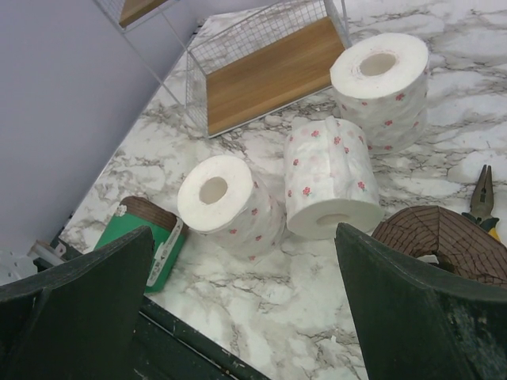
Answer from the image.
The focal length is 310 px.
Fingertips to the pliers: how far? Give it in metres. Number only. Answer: 0.326
